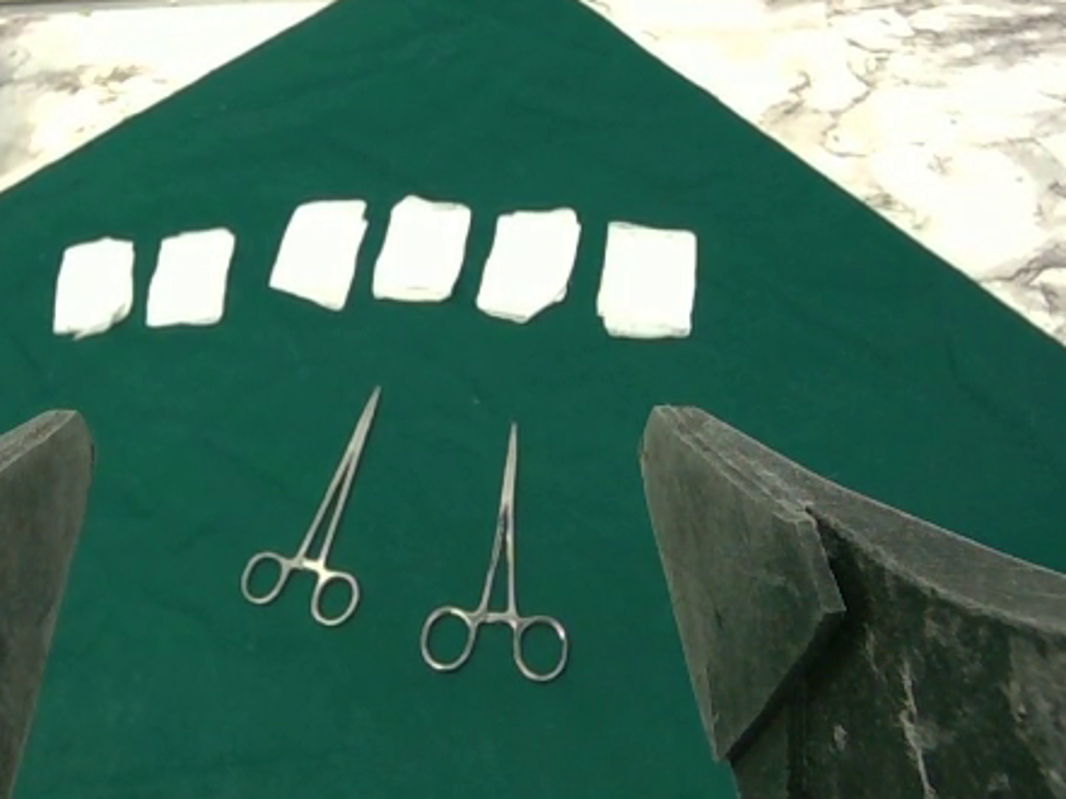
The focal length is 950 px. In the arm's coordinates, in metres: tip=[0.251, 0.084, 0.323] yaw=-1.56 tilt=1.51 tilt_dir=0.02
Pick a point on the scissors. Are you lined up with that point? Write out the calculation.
Scissors: at (481, 614)
Where the gripper would land if it went straight down: (529, 783)
Offset right in the image ≈ -0.015 m
Offset up in the image ≈ 0.071 m
Image right, in the arm's axes = (cos(yaw), sin(yaw)) = (cos(-1.56), sin(-1.56)) = (0.011, -1.000)
Image up, in the arm's axes = (-sin(yaw), cos(yaw)) = (1.000, 0.011)
Move = offset right * image right + offset up * image up = -0.015 * (0.011, -1.000) + 0.071 * (1.000, 0.011) = (0.071, 0.016) m
Target = tip + move = (0.251, 0.084) + (0.071, 0.016) = (0.322, 0.100) m
Length of the move = sqrt(0.071^2 + 0.016^2) = 0.073 m
Lined up (within 0.02 m)? 0.073 >= 0.02, so no
